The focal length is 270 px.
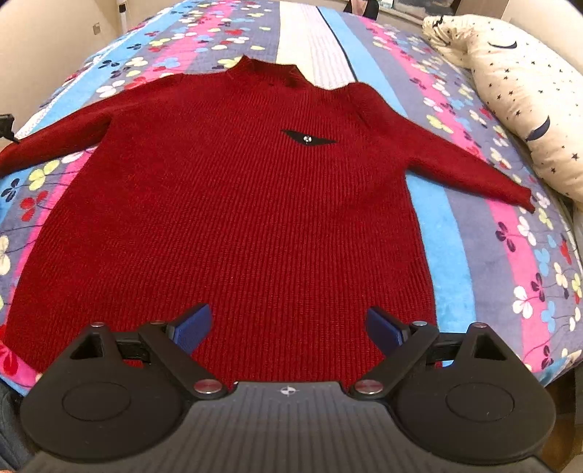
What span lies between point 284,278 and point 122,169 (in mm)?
269

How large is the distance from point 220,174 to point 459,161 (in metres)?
0.445

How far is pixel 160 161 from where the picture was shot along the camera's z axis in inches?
13.15

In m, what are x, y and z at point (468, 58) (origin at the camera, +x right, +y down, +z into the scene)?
(0.895, -0.925, 0.894)

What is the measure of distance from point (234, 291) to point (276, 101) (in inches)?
13.38

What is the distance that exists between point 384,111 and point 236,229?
1.156ft

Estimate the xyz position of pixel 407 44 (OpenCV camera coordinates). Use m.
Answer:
(0.576, -0.960, 0.959)

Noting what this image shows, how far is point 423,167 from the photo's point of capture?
15.92 inches

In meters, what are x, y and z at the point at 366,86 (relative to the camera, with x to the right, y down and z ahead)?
(0.146, -0.293, 0.433)

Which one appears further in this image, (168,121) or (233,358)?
(168,121)

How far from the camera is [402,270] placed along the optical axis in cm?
30.5

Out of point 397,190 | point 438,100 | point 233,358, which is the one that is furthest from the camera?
point 438,100

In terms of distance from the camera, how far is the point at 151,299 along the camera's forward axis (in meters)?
0.247

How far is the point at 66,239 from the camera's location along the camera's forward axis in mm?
253

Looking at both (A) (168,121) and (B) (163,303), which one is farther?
(A) (168,121)

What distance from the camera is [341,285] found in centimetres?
28.6

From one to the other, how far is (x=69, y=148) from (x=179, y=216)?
0.281 metres

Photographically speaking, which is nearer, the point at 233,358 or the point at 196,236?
the point at 233,358

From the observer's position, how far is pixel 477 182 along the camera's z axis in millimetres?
425

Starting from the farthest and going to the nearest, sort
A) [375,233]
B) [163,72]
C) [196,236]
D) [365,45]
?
[365,45]
[163,72]
[375,233]
[196,236]

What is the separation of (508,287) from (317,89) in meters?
0.497

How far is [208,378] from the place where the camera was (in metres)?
0.060

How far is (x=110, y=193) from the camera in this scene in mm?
298
